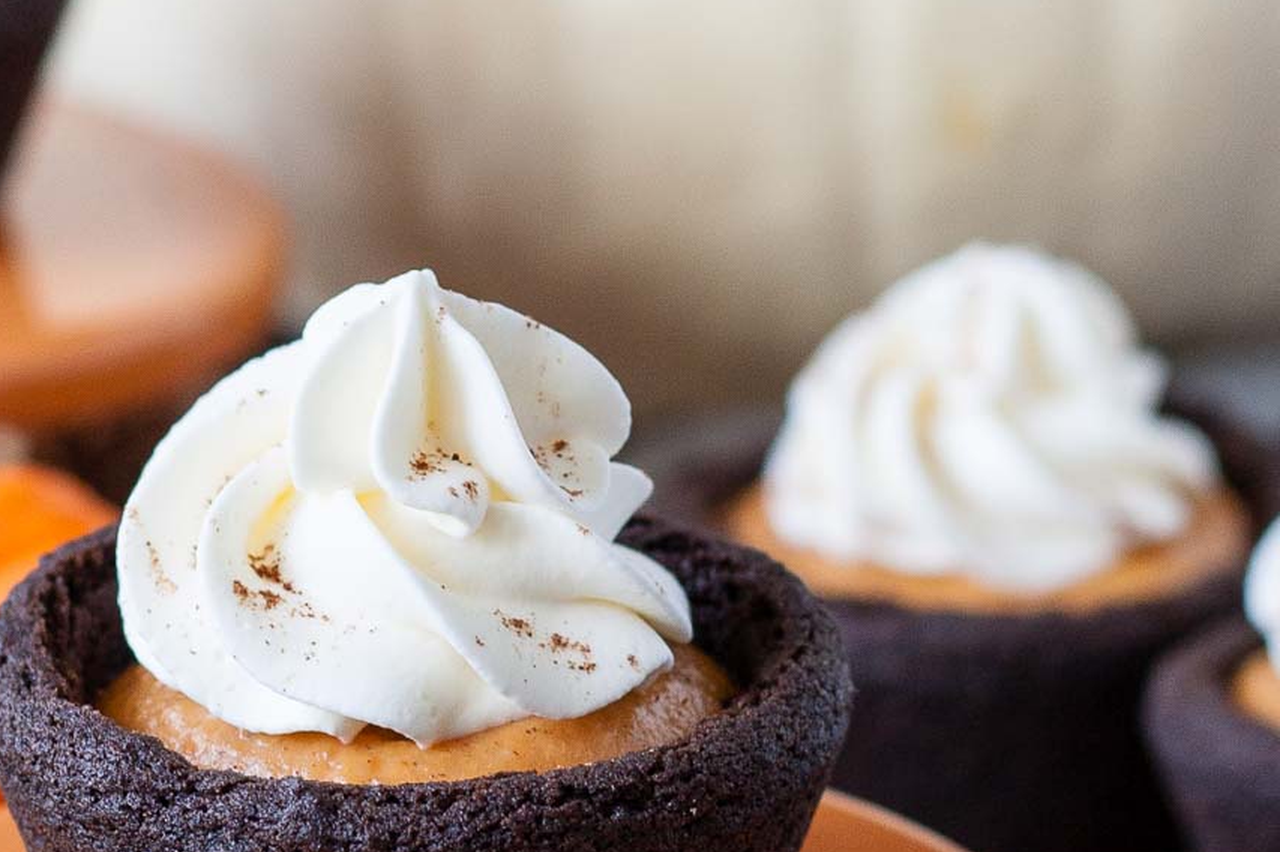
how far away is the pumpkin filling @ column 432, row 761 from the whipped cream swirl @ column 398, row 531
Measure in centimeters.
2.2 cm
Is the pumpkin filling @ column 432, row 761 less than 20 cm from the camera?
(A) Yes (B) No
B
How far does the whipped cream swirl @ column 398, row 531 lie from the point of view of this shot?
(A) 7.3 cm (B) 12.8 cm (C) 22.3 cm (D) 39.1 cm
D
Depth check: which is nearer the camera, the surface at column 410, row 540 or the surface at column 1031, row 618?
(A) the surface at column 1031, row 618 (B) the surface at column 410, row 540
B
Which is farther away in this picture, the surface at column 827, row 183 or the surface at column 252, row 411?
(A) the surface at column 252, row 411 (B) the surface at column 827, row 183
B
